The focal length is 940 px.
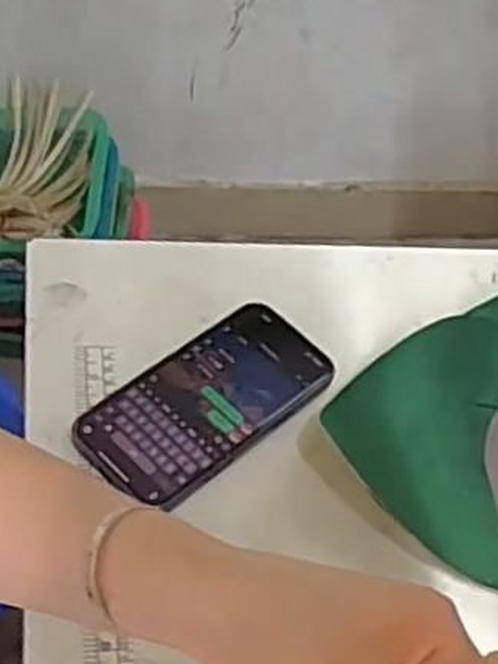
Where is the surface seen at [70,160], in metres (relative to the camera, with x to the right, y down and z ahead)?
(-0.272, -0.259, 1.453)

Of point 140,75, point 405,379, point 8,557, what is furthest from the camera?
point 140,75

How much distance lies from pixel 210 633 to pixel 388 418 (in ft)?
0.929

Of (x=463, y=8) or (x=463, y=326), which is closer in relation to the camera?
(x=463, y=326)

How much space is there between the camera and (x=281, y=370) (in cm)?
60.2

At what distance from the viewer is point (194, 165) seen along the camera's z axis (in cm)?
169.8

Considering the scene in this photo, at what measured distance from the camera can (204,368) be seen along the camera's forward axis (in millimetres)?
592

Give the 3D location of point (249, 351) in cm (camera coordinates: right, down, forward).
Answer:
(0.0, 1.3, 60.7)

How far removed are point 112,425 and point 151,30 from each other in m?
1.073

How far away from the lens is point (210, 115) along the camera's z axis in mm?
1626

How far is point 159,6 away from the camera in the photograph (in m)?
1.466

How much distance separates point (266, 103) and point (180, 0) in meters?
0.245

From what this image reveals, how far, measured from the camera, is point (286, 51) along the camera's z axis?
1.561 meters

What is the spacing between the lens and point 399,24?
156.3 centimetres

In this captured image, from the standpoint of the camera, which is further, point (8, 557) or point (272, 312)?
point (272, 312)

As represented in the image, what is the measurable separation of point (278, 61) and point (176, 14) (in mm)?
191

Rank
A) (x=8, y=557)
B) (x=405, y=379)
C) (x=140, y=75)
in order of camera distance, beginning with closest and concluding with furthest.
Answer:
(x=8, y=557), (x=405, y=379), (x=140, y=75)

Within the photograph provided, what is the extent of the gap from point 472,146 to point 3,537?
1548 mm

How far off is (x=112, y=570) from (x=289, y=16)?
1296 mm

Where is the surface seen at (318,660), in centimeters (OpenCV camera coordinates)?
(2.3, 10.8, 29.9)

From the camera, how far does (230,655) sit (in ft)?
1.042

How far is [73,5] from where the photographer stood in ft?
4.833
